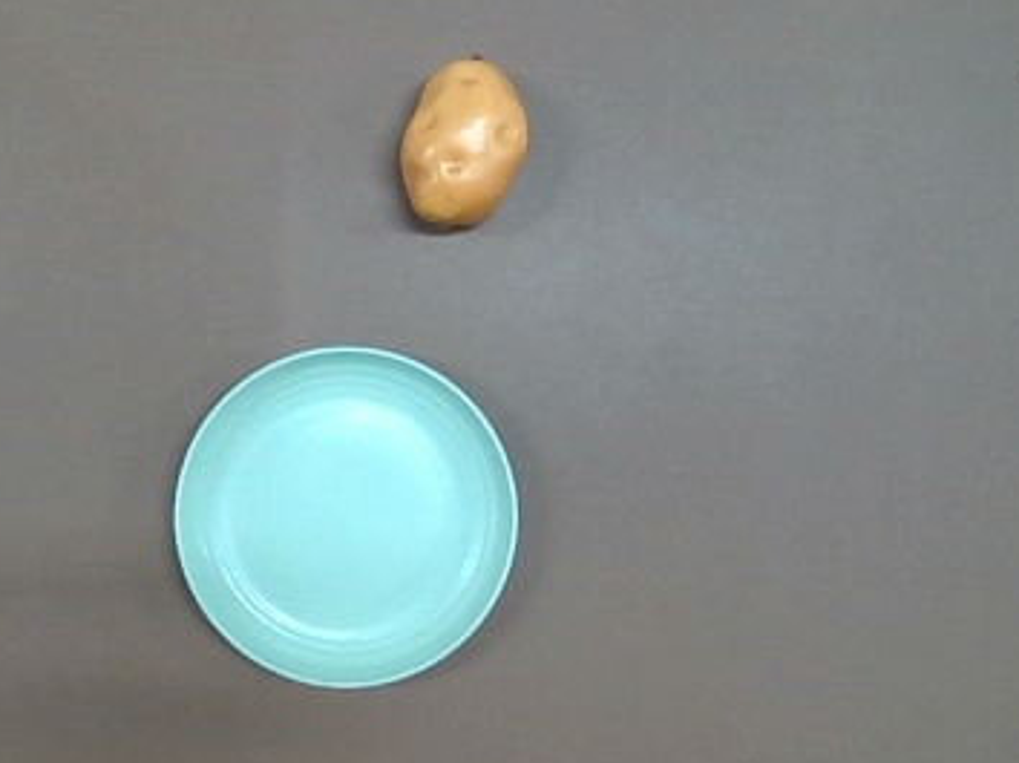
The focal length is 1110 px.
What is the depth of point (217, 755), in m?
0.673
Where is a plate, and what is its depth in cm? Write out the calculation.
Pixel: (346, 488)
Endpoints: (346, 346), (346, 686)
Size in the image = 686 − 346 = 340 px
Physical size ≈ 19.8 cm
Distance = focal length × physical size / size in the image = 1110 × 19.8 / 340 = 64.6 cm
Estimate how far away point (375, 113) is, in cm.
64.9
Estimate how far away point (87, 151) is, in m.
0.650
